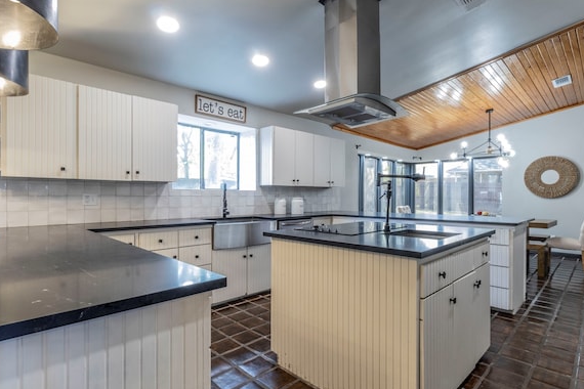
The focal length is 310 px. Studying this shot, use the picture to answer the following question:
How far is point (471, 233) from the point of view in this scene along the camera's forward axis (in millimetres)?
2109

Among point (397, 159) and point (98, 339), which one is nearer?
point (98, 339)

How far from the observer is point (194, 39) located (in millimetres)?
2668

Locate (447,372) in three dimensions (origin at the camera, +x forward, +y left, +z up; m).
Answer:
(1.70, -0.88, -1.01)

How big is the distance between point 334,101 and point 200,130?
239 centimetres

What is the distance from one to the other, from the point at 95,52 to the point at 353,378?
3313mm

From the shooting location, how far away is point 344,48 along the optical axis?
7.60 ft

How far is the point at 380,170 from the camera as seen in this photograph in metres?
7.00

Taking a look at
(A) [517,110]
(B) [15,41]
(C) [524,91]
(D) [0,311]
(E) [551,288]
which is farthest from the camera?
(A) [517,110]

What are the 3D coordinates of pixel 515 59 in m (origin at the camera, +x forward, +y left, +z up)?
(3.76, -2.76, 1.66)

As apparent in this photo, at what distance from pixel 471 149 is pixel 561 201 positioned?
1.99 metres

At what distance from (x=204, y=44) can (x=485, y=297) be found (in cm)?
304

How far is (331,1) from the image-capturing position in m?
2.25

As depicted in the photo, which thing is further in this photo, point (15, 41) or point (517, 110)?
point (517, 110)

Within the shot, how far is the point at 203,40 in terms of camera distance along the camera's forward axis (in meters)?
2.69

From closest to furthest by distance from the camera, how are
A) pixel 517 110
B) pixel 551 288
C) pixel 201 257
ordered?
pixel 201 257
pixel 551 288
pixel 517 110

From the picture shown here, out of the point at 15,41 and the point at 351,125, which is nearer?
the point at 15,41

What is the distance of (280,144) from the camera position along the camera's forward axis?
434 centimetres

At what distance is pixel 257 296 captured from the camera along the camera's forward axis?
145 inches

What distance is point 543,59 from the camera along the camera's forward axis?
380 cm

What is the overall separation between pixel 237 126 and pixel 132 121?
1468 millimetres

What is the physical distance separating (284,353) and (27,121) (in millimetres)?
2635

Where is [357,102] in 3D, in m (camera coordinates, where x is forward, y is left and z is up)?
(2.22, -0.47, 0.66)
